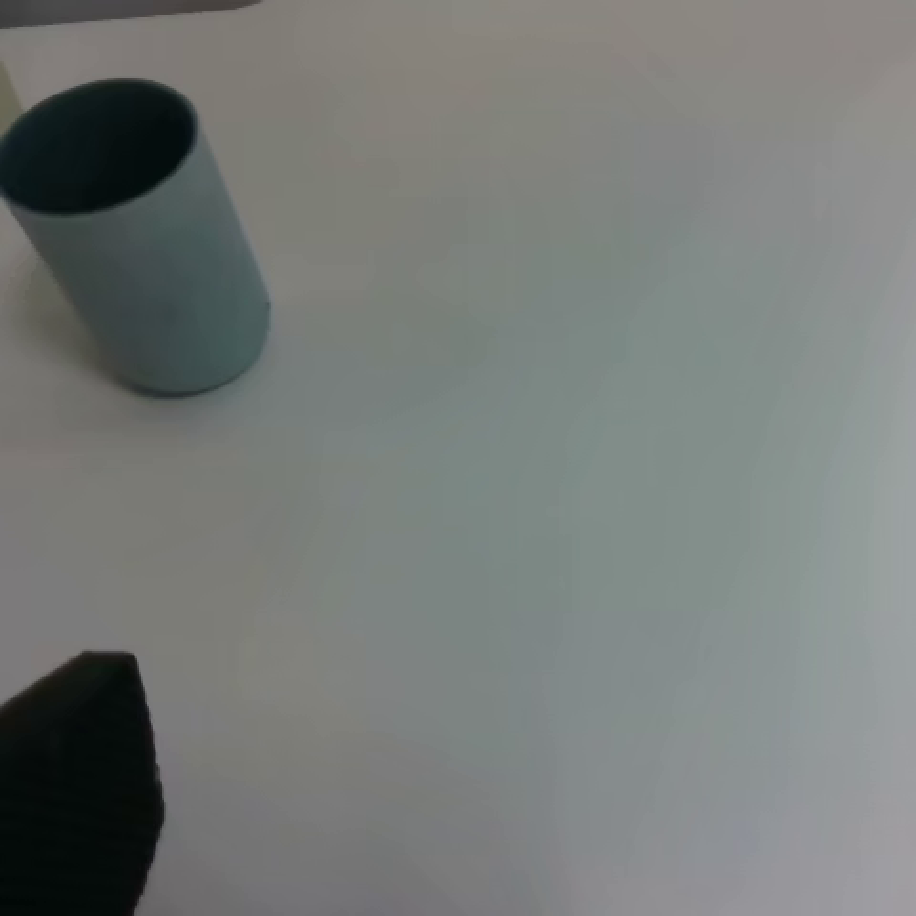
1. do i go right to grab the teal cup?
No.
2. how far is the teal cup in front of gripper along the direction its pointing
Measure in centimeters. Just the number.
27.8
